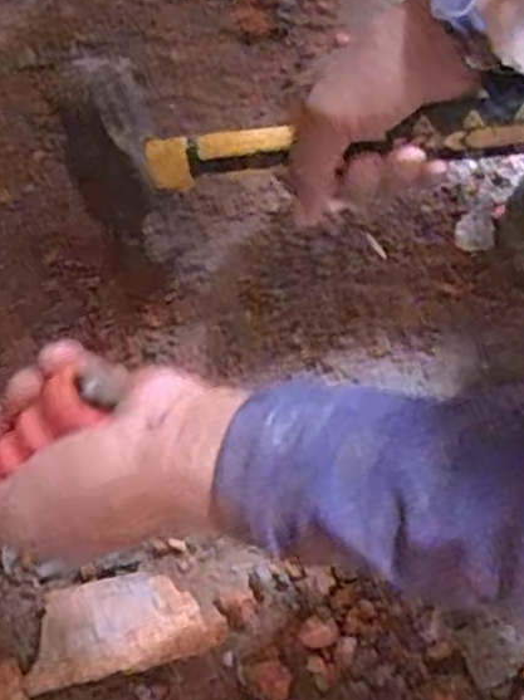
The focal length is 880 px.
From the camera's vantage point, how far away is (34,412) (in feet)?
1.20

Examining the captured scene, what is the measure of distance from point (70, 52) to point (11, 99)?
5.3 cm

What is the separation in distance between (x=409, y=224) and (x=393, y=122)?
0.13 m

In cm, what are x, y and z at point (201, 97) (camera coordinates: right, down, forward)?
(-4.0, -16.8, 58.9)

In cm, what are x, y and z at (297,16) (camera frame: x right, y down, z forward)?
(2.4, -22.7, 60.4)

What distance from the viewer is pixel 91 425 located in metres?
0.35

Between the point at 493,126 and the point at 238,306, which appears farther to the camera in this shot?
the point at 238,306

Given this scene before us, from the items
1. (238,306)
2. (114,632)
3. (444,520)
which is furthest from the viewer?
(238,306)

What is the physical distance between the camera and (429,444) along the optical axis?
314 mm

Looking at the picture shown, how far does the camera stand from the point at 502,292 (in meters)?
0.56

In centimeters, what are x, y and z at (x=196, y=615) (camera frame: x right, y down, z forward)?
(-3.8, 15.4, 50.9)

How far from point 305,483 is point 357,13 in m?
0.40

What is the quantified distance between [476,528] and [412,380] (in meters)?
0.26

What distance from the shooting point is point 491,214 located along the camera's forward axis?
566 mm

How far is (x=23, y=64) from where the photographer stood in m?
0.59

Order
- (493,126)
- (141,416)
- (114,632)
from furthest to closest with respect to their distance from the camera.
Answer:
(114,632) > (493,126) > (141,416)

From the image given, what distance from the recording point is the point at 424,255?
0.57 meters

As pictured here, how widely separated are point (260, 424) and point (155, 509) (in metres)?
0.05

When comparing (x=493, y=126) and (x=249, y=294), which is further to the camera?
(x=249, y=294)

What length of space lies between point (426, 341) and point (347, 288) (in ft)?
0.20

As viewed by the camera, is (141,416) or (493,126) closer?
(141,416)

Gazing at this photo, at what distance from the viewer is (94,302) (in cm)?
56.5

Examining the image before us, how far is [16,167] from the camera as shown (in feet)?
1.92
